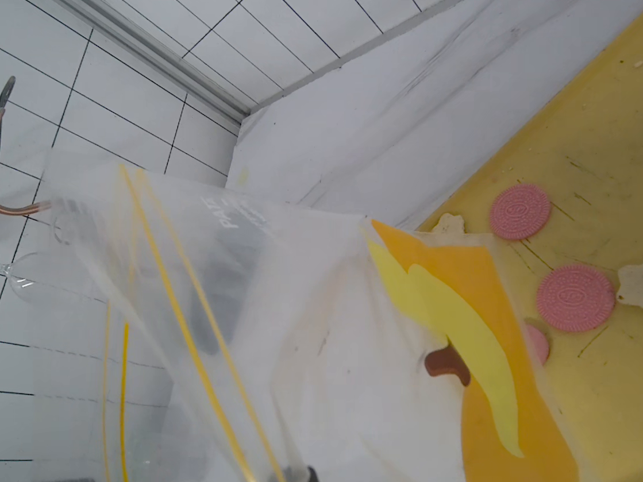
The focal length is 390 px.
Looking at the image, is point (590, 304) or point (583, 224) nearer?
point (590, 304)

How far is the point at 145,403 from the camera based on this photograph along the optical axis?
0.120 meters

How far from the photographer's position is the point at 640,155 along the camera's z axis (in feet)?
0.891

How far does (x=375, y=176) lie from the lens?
43.9 cm

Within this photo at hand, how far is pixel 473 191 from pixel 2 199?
0.578 meters

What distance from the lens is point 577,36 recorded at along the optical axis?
331 millimetres

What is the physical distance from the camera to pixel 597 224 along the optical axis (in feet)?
0.897

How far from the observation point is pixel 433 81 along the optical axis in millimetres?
425

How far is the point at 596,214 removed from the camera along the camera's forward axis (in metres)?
0.276

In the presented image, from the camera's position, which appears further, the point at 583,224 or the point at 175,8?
the point at 175,8

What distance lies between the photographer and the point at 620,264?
0.257 metres

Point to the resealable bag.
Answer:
(293, 312)

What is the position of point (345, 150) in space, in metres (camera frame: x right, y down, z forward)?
(0.027, -0.104, 0.492)

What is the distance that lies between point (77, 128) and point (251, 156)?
0.873 ft

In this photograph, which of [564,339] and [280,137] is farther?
[280,137]

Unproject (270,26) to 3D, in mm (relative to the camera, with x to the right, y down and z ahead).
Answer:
(-73, -275, 552)

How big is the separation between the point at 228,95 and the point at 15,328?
48.0 centimetres

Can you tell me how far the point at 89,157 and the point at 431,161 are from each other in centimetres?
49.8
